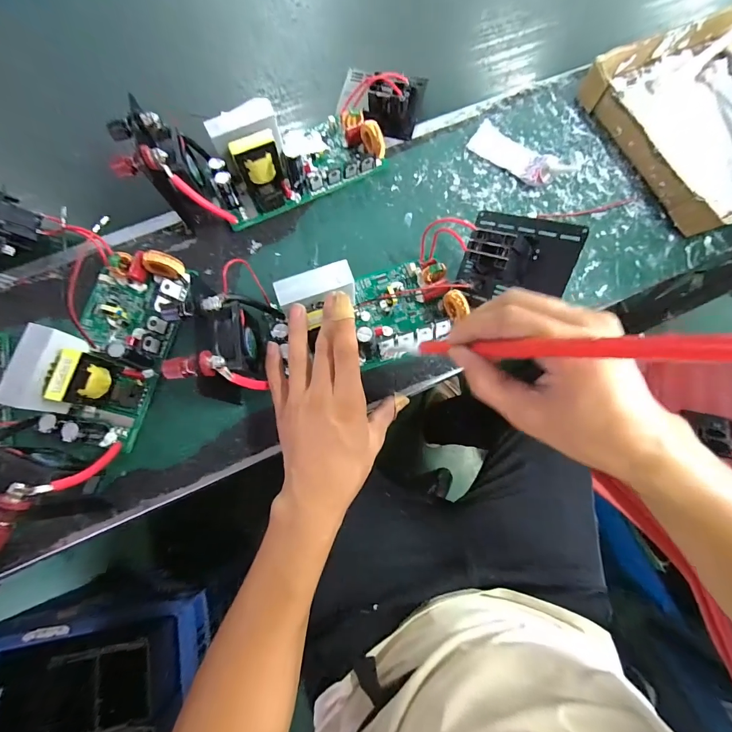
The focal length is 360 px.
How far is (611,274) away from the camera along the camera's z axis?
38.8cm

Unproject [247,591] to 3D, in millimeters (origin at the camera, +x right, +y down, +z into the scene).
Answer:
(-90, 172, 274)

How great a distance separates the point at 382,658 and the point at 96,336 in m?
0.425

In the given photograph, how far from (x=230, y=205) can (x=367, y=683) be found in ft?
1.659

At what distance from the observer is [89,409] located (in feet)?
1.132

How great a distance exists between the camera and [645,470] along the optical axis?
19.6 cm

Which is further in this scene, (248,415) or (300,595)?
(248,415)

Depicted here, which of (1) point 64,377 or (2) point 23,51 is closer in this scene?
(1) point 64,377

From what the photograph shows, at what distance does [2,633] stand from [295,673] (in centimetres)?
84.8

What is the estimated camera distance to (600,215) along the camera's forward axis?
1.329 ft

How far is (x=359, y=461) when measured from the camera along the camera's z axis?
11.26 inches

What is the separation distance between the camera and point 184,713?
10.23 inches

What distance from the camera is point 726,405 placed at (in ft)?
2.522

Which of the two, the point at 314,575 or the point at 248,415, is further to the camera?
the point at 248,415

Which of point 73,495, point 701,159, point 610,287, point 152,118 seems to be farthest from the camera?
point 701,159

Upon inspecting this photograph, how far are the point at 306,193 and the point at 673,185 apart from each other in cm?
39.9

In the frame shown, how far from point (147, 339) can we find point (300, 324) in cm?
15.3

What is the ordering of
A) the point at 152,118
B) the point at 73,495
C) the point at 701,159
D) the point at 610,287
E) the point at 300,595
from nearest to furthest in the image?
the point at 300,595 → the point at 73,495 → the point at 152,118 → the point at 610,287 → the point at 701,159

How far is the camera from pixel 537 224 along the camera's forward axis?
320 mm

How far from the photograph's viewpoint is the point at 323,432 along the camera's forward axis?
277 mm

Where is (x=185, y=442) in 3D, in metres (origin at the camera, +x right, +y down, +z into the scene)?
(-0.170, 0.072, 0.339)

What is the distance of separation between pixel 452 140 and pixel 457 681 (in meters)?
0.546

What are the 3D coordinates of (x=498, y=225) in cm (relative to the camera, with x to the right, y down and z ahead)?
(12.3, -13.1, 33.5)
